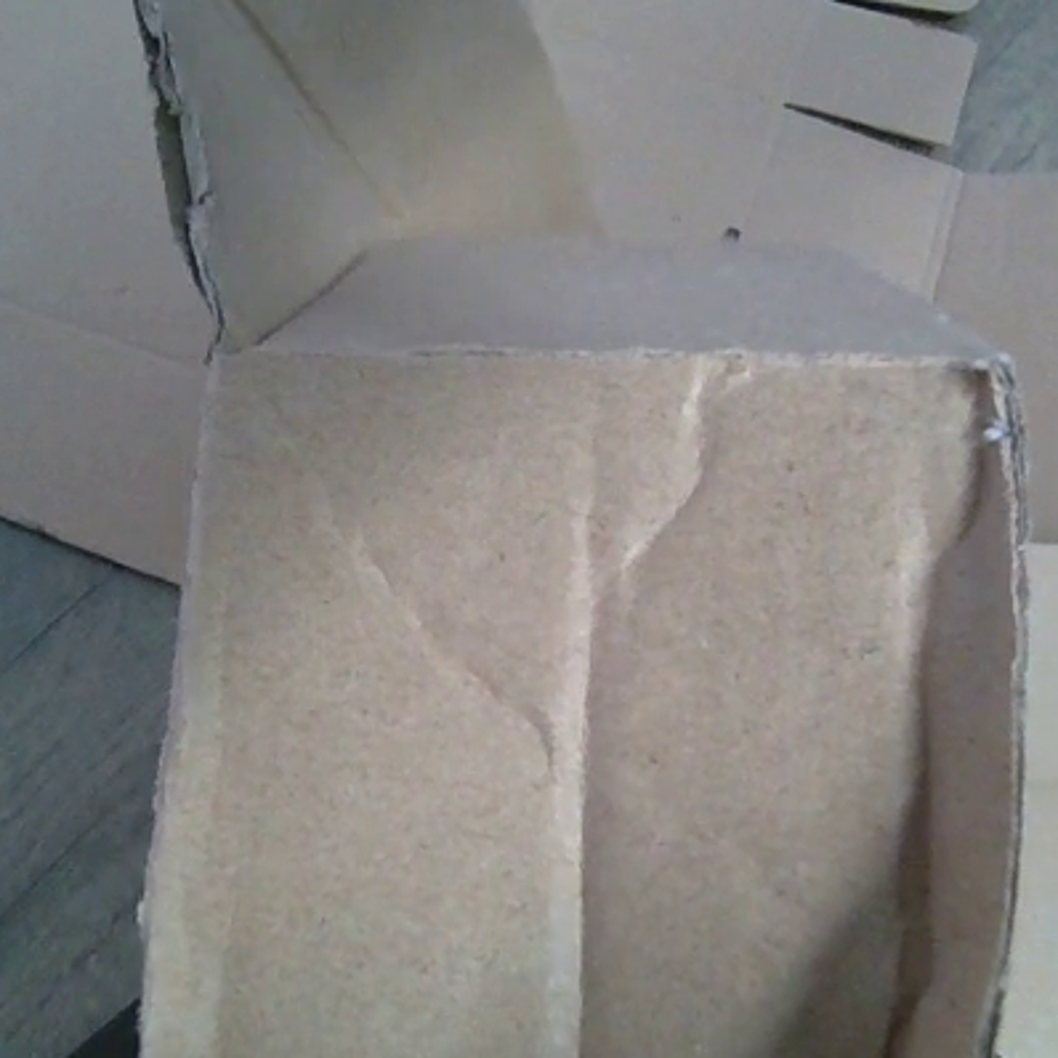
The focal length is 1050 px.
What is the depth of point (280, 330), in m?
0.077
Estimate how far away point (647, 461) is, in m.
0.069
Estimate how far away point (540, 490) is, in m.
0.069
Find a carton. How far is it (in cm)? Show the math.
Location: (578, 897)
Endpoints: (171, 738), (1016, 757)
Size in the image = √((1016 - 171)² + (757 - 738)²) = 845 px
Physical size ≈ 5.4 cm
Distance from the camera = focal length · physical size / size in the image = 1050 · 5.4 / 845 = 6.7 cm
